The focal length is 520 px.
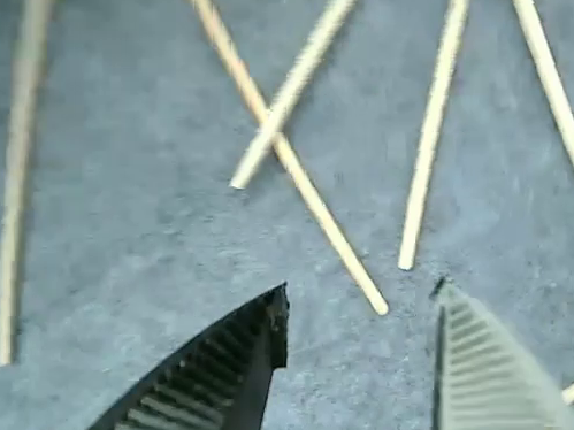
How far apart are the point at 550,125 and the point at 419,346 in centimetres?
10.7

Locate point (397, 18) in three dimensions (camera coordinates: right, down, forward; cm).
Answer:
(4.2, -7.4, 19.7)

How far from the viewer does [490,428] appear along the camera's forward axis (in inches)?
3.16

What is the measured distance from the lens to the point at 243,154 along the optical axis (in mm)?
215

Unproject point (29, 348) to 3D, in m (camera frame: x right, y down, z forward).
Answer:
(-0.123, 0.064, 0.253)

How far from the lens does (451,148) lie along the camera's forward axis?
20.5 cm

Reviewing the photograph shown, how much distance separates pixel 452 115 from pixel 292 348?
0.123 m

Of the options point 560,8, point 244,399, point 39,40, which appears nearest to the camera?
point 244,399

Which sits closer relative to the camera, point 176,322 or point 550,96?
point 550,96

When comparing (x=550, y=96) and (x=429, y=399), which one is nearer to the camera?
(x=550, y=96)

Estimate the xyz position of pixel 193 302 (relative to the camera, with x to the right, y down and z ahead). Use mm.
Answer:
(-42, 40, 235)

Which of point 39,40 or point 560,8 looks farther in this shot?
point 39,40

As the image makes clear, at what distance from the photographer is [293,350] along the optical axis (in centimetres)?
23.7

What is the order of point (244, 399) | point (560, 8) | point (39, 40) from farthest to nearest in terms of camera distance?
point (39, 40) → point (560, 8) → point (244, 399)

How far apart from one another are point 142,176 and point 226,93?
5.1cm

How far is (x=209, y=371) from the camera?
3.99 inches

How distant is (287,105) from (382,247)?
0.233ft

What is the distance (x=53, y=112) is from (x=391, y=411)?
0.200 m

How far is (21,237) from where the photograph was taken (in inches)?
9.38

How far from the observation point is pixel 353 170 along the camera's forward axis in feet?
0.694

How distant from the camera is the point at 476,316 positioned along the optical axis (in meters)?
0.111

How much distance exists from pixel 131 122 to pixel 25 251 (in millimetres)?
79

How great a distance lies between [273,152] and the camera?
213mm
